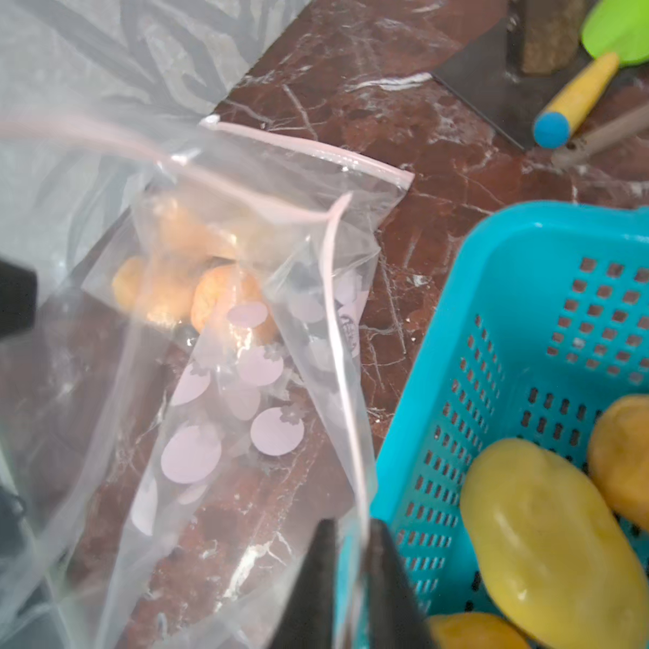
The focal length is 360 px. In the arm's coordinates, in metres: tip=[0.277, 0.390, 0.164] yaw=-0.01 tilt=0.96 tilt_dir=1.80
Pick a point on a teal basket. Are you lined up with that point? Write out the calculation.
Teal basket: at (596, 305)
Going straight down, the gripper lands at: (401, 530)
Offset right in the image ~ 0.099 m
Offset up in the image ~ 0.093 m
Image right, in the arm's axes = (cos(yaw), sin(yaw)) = (cos(-0.01), sin(-0.01)) = (1.000, -0.010)
Image up, in the arm's axes = (-sin(yaw), cos(yaw)) = (0.010, 1.000)
Move = offset right * image right + offset up * image up = 0.099 * (1.000, -0.010) + 0.093 * (0.010, 1.000) = (0.100, 0.092) m
Goal = tip + move = (0.277, 0.390) + (0.100, 0.092) = (0.377, 0.482) m
Distance to move = sqrt(0.100**2 + 0.092**2) = 0.136 m
Lined up (within 0.02 m)? 0.136 >= 0.02, so no
